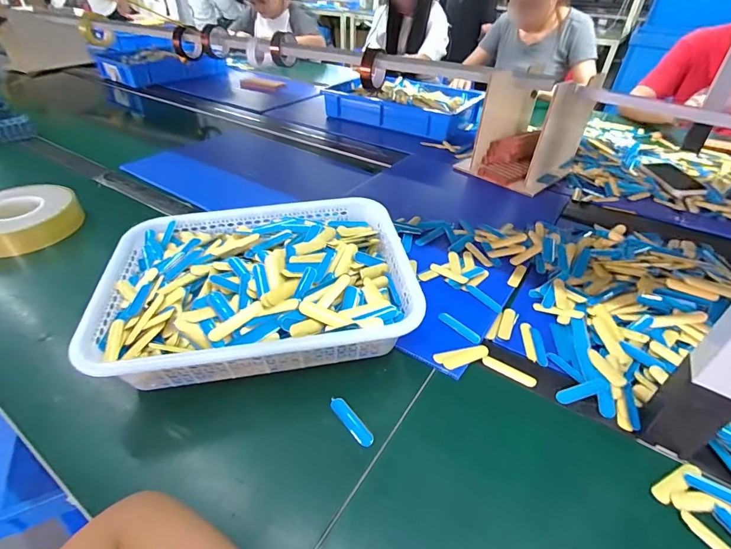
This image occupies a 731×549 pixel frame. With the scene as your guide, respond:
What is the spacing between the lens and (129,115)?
69.97 inches

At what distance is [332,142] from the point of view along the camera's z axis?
3.877ft

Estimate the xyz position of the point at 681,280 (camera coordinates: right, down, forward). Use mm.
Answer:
(427, 8, 524)

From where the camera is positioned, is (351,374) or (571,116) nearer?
(351,374)

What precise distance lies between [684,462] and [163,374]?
20.79 inches

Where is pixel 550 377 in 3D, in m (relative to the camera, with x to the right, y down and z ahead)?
(0.217, 0.120, 0.454)

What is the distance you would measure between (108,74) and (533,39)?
64.50 inches

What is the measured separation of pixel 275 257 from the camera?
0.458 metres

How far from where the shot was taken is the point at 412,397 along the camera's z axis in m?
0.433

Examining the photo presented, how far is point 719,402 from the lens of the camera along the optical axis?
1.100 feet

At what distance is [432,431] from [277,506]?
16.2 cm

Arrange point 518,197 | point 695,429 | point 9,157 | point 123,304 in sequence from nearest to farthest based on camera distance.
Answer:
1. point 695,429
2. point 123,304
3. point 518,197
4. point 9,157

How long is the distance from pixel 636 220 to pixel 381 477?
0.726 m

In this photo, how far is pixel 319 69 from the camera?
2.195 meters

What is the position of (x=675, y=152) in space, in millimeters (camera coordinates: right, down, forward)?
(803, -316, 1005)

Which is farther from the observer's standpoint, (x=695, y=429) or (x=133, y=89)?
(x=133, y=89)

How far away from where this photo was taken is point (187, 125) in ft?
5.342

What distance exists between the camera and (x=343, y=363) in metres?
0.460

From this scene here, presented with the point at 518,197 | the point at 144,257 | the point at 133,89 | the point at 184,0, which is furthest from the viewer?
the point at 184,0

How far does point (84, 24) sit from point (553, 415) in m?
2.073

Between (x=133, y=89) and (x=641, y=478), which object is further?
(x=133, y=89)

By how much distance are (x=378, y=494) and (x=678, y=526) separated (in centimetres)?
26.1

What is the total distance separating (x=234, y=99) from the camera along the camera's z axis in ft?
5.591
